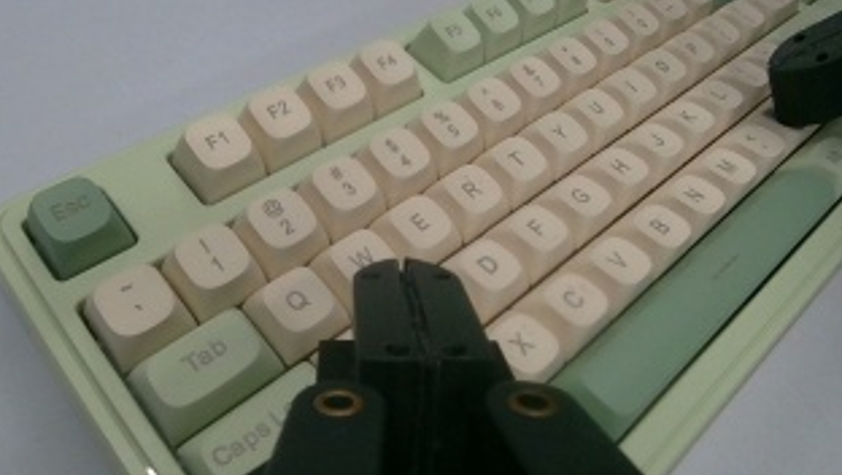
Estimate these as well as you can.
Width of the Esc key at (79,222) please. In centimeters, please. Answer in JSON.
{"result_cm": 1.9}
Work out how far the keyboard at (522,182) is from the camera's viewpoint. In centimeters, please. Answer in JSON.
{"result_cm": 15.6}
camera to the Esc key at (79,222) distance pls
In centimeters, please. Answer in JSON.
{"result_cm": 12.7}
